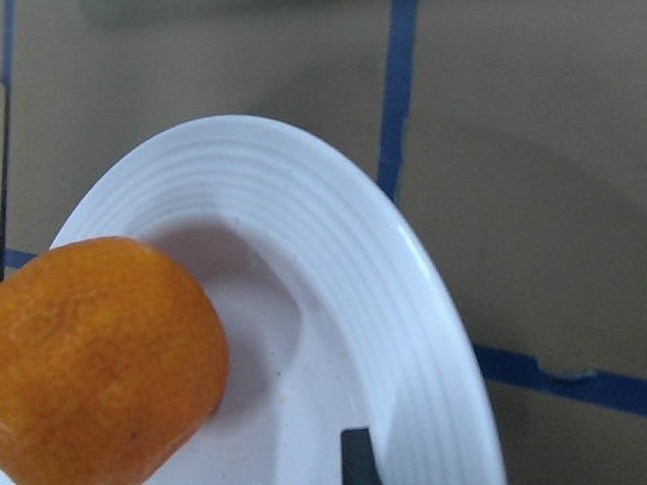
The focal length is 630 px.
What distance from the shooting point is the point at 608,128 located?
0.173 metres

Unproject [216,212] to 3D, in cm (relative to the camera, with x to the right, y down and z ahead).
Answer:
(-2.9, -0.8, 17.3)

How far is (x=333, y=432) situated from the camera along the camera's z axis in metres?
0.164

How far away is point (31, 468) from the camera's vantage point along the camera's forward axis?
15.9cm

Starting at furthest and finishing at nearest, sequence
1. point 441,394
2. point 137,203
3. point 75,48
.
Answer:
point 75,48 > point 137,203 > point 441,394

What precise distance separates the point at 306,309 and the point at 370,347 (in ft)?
0.117

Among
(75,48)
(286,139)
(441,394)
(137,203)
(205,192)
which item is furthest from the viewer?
(75,48)

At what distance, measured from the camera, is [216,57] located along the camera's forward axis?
0.847 ft

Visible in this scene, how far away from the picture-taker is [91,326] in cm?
16.5

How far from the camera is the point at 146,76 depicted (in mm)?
283

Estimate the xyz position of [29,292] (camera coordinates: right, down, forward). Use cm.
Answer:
(-7.9, 1.3, 17.1)

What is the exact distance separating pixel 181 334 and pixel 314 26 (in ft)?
0.405

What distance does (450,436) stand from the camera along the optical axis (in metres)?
0.117

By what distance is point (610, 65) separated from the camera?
6.80 inches

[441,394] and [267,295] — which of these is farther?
[267,295]

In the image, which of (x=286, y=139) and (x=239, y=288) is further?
(x=239, y=288)

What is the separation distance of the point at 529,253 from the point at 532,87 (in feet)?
0.163

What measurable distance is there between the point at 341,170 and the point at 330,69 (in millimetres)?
95

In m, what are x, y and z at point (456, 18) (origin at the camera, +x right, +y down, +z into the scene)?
(0.042, -0.071, 0.198)

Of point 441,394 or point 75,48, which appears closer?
point 441,394

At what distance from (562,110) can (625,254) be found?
1.78 inches

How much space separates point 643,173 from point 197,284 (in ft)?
0.428

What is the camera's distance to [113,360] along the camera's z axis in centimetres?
16.5
